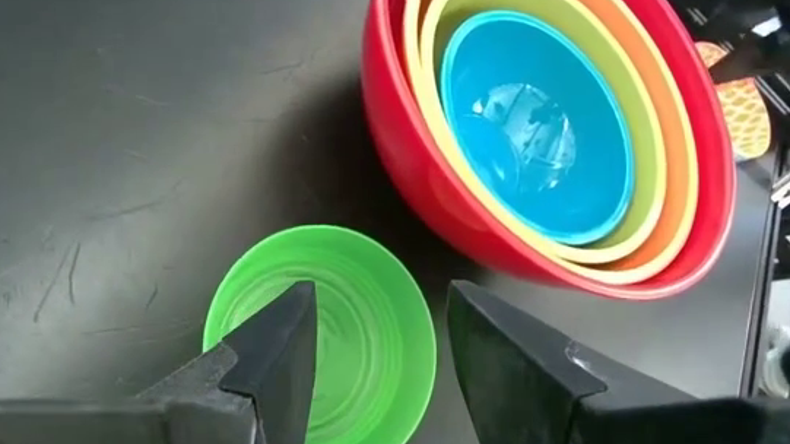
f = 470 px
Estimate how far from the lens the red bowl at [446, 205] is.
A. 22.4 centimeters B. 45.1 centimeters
A
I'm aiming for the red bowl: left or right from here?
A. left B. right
B
